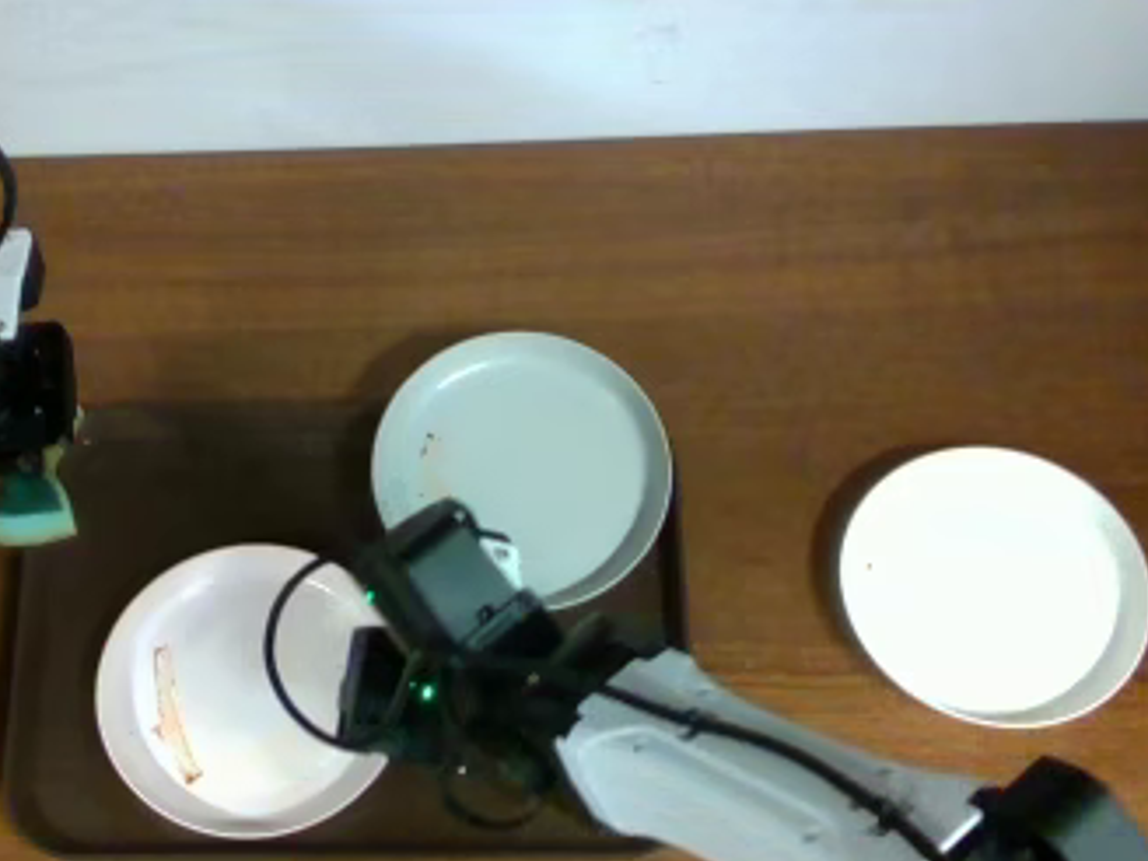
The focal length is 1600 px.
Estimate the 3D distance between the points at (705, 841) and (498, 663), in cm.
14.2
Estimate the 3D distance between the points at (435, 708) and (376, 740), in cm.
4.0
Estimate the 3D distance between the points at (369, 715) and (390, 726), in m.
0.01
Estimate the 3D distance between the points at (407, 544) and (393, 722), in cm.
14.5
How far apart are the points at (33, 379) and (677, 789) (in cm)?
39.5
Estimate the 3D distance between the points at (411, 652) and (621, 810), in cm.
21.1
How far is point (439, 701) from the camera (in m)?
0.78
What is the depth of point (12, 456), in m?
0.80
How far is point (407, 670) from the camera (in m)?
0.81
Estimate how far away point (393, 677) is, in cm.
81.1
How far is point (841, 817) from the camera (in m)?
0.52
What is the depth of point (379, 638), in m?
0.81
